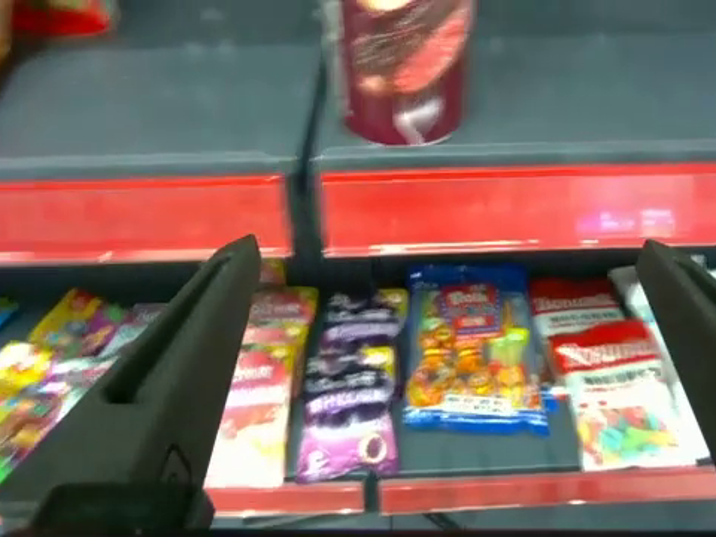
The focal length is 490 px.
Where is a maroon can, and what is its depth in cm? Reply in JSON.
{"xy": [397, 38], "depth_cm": 19.5}
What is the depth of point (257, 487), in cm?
51.1
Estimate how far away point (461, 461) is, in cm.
52.8
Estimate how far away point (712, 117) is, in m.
0.241
